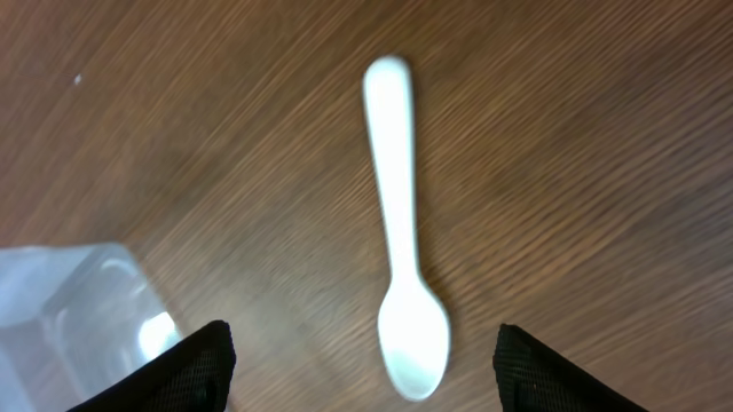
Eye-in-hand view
Question: Does the extended centerline of the gripper come within 3 cm of the small white spoon?
Answer: No

Question: What is the projected distance from the fingertips to the small white spoon along the approach direction? Round it.
Answer: 7 cm

